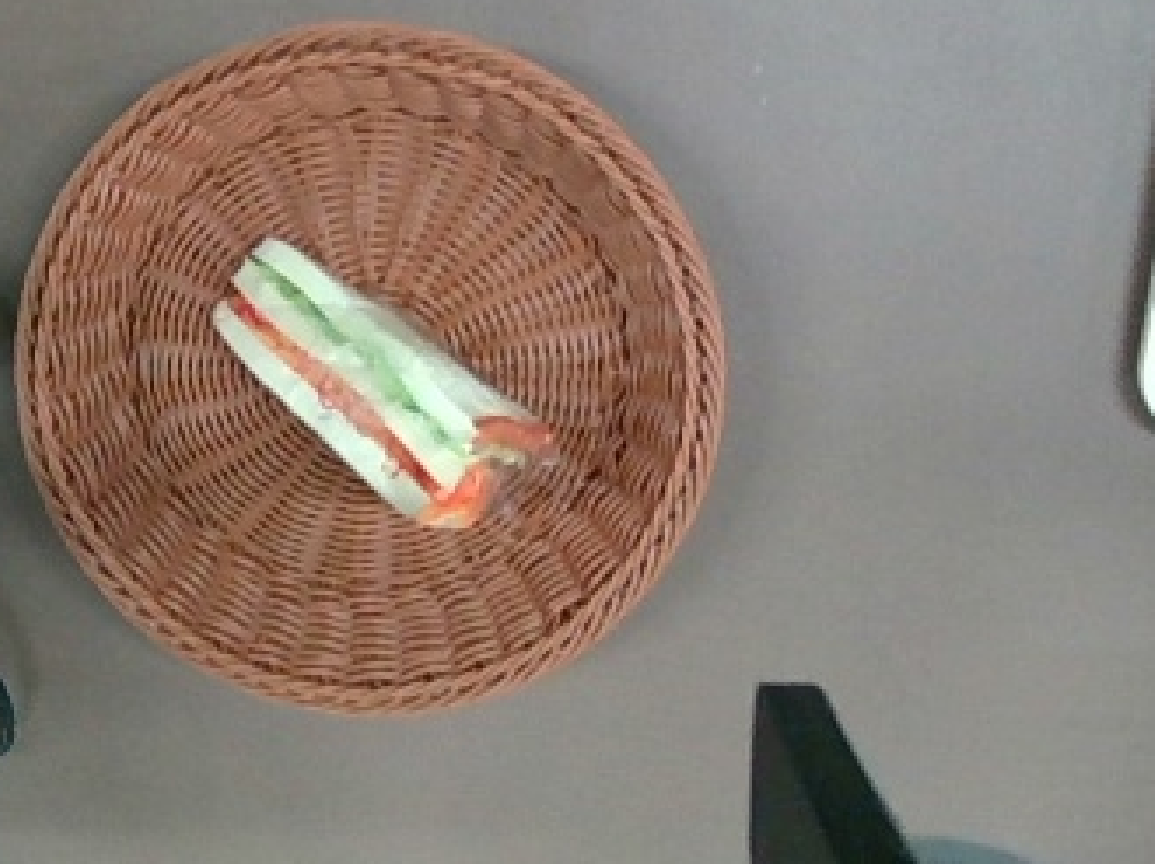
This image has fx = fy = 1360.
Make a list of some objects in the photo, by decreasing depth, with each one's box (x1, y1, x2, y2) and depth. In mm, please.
1. brown wicker basket: [18, 24, 724, 714]; 586 mm
2. wrapped sandwich: [214, 238, 553, 528]; 506 mm

